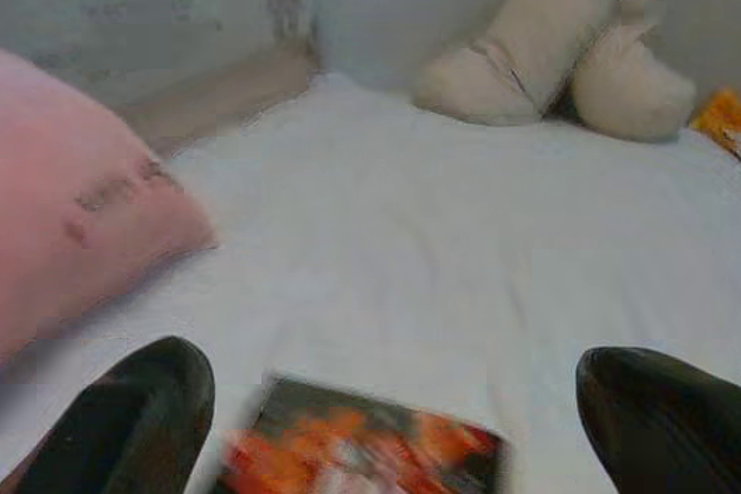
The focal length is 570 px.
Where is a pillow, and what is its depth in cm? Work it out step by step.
Location: (506, 78)
Opposite edges: (495, 20), (558, 89)
Apparent size = √((558 - 495)² + (89 - 20)²) = 93 px
Real size ≈ 16.3 cm
Distance from the camera = focal length × real size / apparent size = 570 × 16.3 / 93 = 99.9 cm
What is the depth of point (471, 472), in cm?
29.5
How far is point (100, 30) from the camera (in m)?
0.607
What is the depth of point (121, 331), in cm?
37.7
